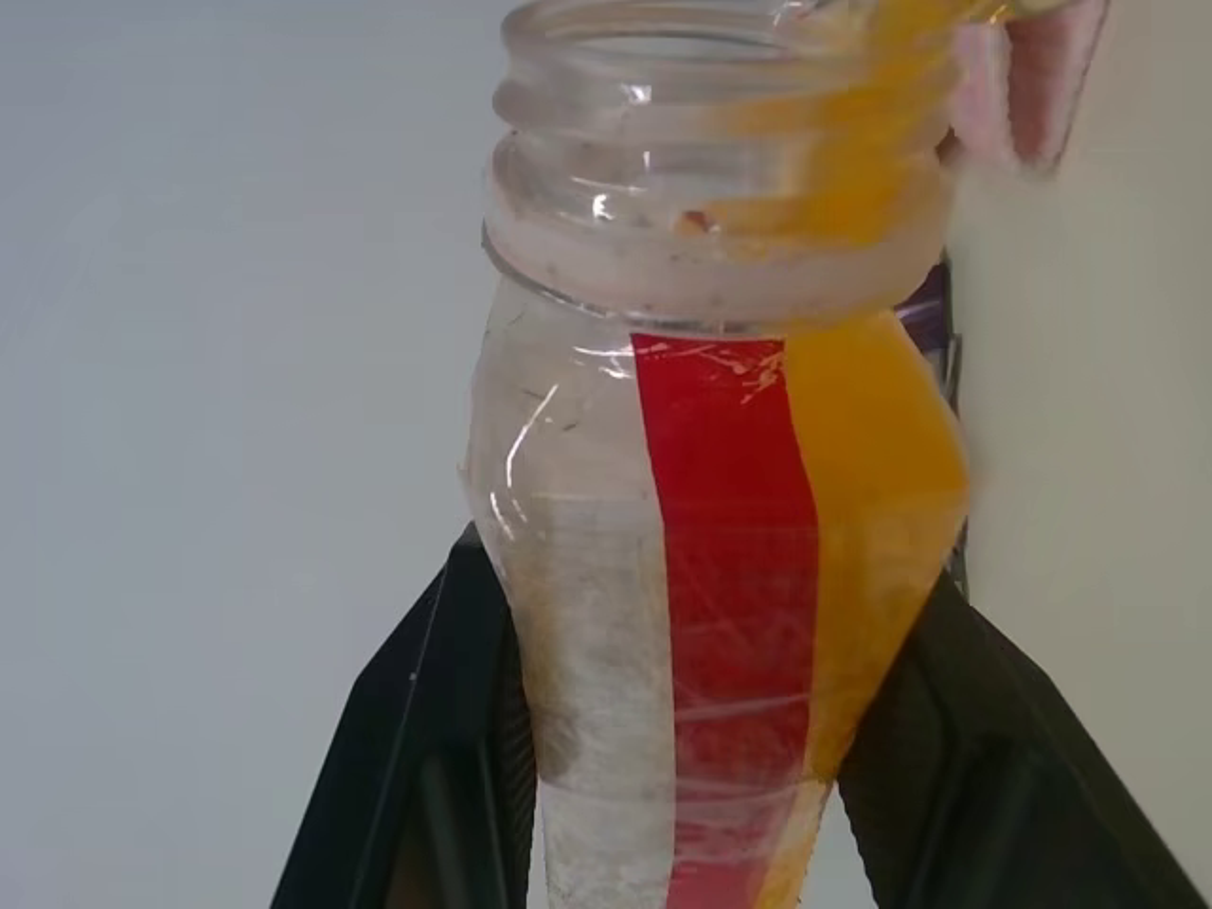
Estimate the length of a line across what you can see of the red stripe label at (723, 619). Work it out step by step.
Physical size ≈ 1.1 cm
Opposite edges: (671, 623), (813, 614)
Apparent size = √((813 − 671)² + (623 − 614)²) = 142 px
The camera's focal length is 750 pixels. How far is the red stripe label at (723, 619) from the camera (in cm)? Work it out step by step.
Depth = focal length × physical size ÷ apparent size = 750 × 1.1 ÷ 142 = 5.8 cm
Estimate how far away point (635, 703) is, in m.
0.07
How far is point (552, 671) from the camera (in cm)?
6.8
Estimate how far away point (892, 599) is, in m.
0.06
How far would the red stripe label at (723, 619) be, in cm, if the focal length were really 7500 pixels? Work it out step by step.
Depth = focal length × physical size ÷ apparent size = 7500 × 1.1 ÷ 142 = 58.1 cm
